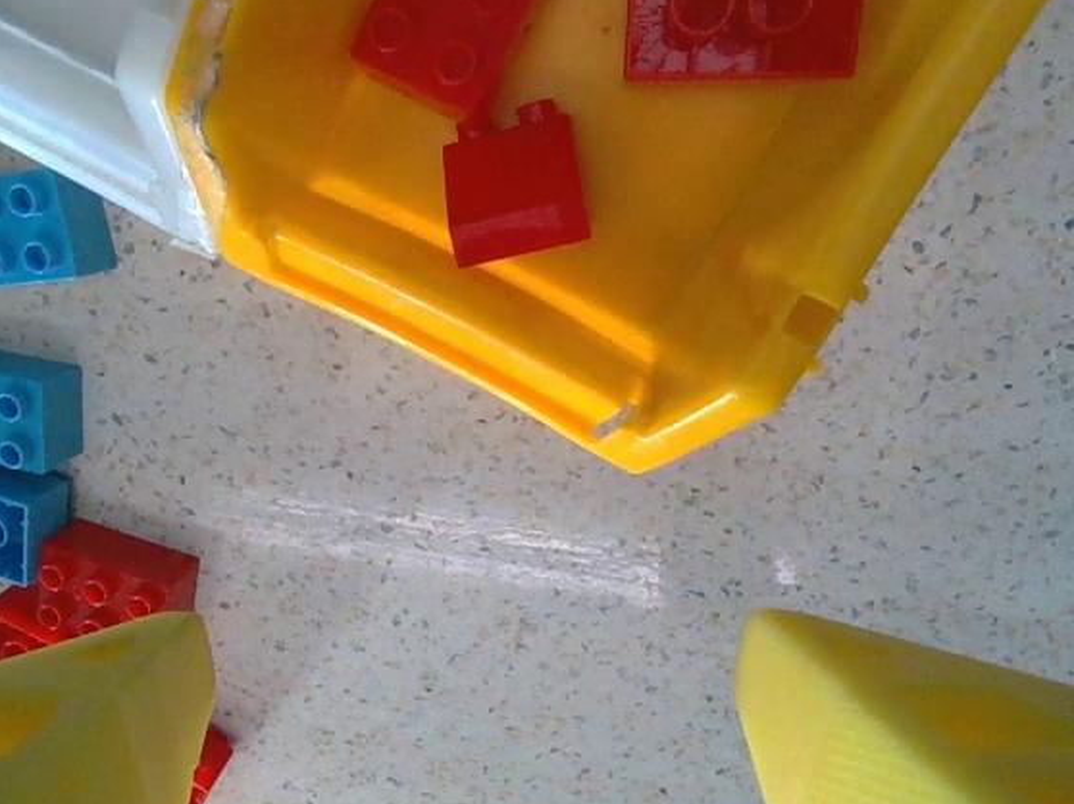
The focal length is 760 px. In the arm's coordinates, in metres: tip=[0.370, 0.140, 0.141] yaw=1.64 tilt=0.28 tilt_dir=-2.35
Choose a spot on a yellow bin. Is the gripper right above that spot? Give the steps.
Yellow bin: at (422, 276)
Where the gripper would land: (543, 417)
Offset right in the picture ≈ -0.028 m
Offset up in the picture ≈ 0.035 m
Picture right, in the arm's axes = (cos(yaw), sin(yaw)) = (cos(1.64), sin(1.64)) = (-0.069, 0.998)
Picture up, in the arm's axes = (-sin(yaw), cos(yaw)) = (-0.998, -0.069)
Move = offset right × picture right + offset up × picture up = -0.028 × (-0.069, 0.998) + 0.035 × (-0.998, -0.069) = (-0.033, -0.030) m
Goal = tip + move = (0.370, 0.140) + (-0.033, -0.030) = (0.337, 0.110) m
Distance to move = √((-0.033)² + (-0.030)²) = 0.045 m
Lined up (within 0.02 m)? 0.045 ≥ 0.02, so no
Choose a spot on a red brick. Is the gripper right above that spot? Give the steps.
Red brick: at (95, 581)
Where the gripper would land: (543, 417)
Offset right in the picture ≈ -0.145 m
Offset up in the picture ≈ -0.067 m
Picture right, in the arm's axes = (cos(yaw), sin(yaw)) = (cos(1.64), sin(1.64)) = (-0.069, 0.998)
Picture up, in the arm's axes = (-sin(yaw), cos(yaw)) = (-0.998, -0.069)
Move = offset right × picture right + offset up × picture up = -0.145 × (-0.069, 0.998) + (-0.067) × (-0.998, -0.069) = (0.077, -0.140) m
Goal = tip + move = (0.370, 0.140) + (0.077, -0.140) = (0.447, 0.000) m
Distance to move = √(0.077² + (-0.140)²) = 0.160 m
Lined up (within 0.02 m)? 0.160 ≥ 0.02, so no
